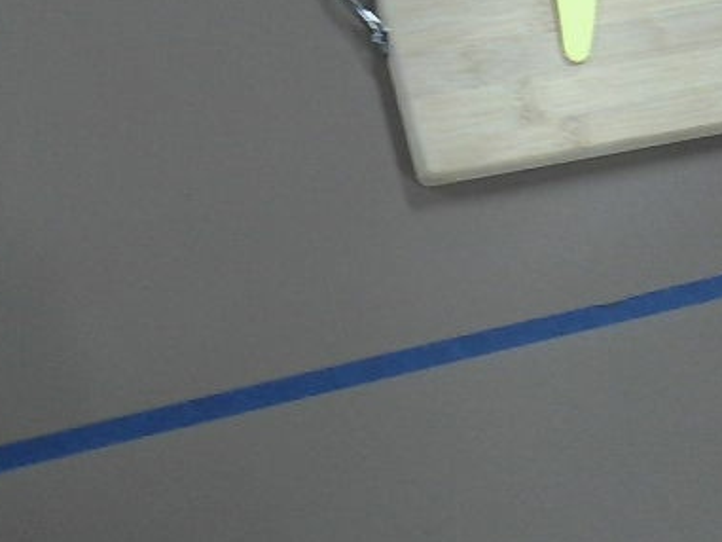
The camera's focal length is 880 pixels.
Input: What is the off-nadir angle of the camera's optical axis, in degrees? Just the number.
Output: 11
